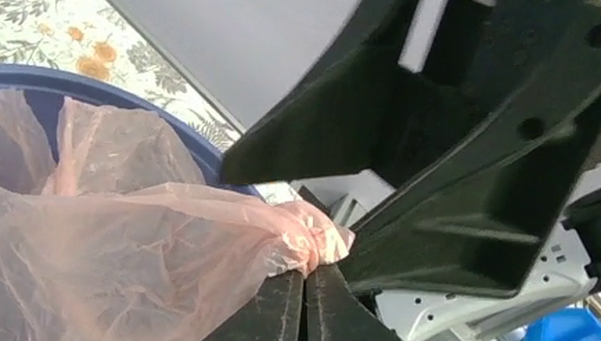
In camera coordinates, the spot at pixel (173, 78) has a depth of 786 millimeters.
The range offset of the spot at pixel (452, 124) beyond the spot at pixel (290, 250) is 104 millimeters.
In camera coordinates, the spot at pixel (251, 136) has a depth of 221 millimeters.
